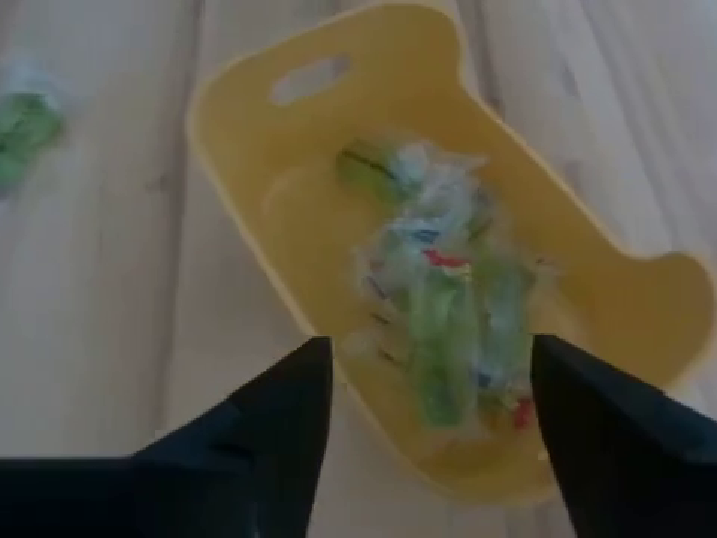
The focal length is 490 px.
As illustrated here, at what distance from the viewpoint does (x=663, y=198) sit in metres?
0.21

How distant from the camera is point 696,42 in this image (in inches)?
10.06

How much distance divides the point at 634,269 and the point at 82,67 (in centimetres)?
25.5

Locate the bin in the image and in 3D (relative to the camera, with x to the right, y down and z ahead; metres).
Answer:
[595, 256], at (0.081, -0.004, 0.163)

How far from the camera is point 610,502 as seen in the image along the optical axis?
2.80 inches

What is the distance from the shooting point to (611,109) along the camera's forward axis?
23.3cm

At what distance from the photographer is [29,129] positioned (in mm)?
219

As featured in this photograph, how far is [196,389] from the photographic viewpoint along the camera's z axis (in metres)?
0.17

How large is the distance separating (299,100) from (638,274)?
13.1 cm

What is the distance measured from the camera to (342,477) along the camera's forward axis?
161mm

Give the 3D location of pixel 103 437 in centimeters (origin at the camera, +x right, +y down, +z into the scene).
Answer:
(-8.6, 5.7, 16.5)

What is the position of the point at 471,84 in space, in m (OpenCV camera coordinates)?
(0.056, -0.091, 0.238)

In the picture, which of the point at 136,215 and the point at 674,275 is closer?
the point at 674,275

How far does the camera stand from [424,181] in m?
0.17

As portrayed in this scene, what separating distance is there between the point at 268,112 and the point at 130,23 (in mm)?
132

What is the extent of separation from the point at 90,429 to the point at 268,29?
202 mm

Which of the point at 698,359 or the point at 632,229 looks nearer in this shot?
the point at 698,359

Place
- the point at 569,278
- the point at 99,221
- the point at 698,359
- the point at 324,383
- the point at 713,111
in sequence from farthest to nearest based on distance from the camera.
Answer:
the point at 713,111 > the point at 99,221 > the point at 569,278 > the point at 698,359 > the point at 324,383
